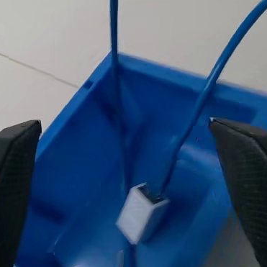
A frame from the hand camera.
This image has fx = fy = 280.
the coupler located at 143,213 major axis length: 35 mm
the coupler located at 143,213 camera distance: 177 mm
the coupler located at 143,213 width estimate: 24 mm
